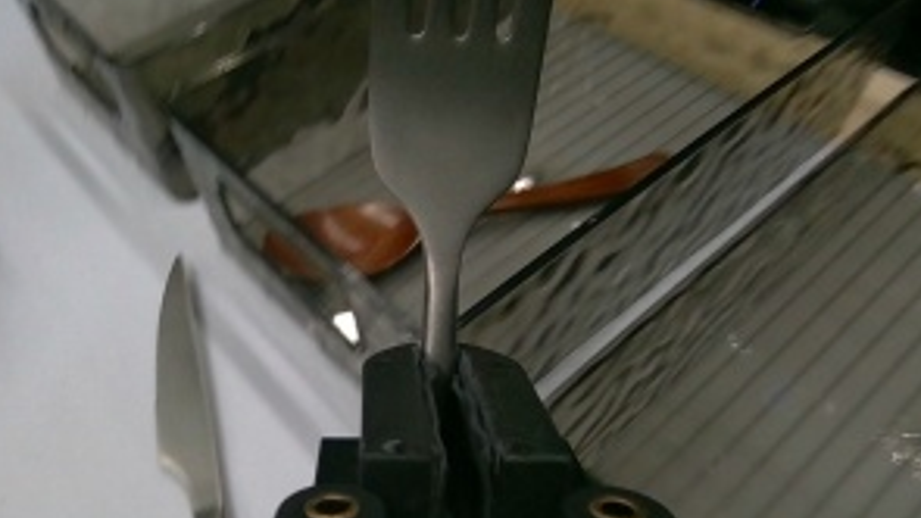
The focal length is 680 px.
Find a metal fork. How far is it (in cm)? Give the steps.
Position in the image: (454, 63)
Edges: (374, 162), (514, 177)
Size in pixels = √((514 − 374)² + (177 − 162)²) = 141 px
Physical size ≈ 1.9 cm
Distance = focal length × physical size ÷ size in pixels = 680 × 1.9 ÷ 141 = 9.2 cm
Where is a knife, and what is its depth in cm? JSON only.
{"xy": [185, 419], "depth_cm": 25.2}
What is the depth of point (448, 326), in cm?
9.5
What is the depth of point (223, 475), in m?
0.242
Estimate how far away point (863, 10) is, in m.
0.279
